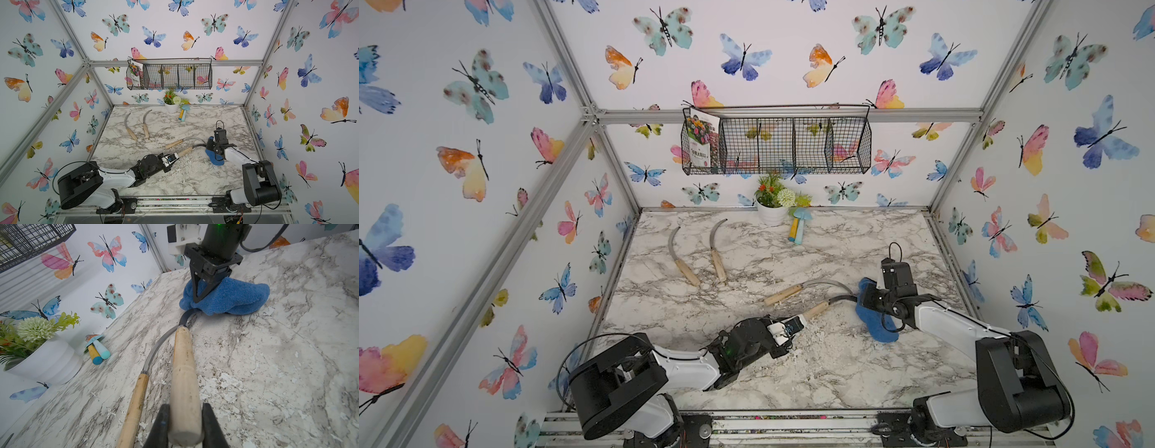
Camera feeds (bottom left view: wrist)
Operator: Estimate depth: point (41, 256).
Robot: Around 39.0 centimeters.
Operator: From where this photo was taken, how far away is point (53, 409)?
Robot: Approximately 32.3 centimeters.
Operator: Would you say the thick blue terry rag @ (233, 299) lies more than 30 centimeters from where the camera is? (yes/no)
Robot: no
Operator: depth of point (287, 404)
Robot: Close to 15.5 centimeters.
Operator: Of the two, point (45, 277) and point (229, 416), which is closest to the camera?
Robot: Pretty sure it's point (229, 416).
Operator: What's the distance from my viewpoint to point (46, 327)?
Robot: Estimated at 31.3 centimeters.
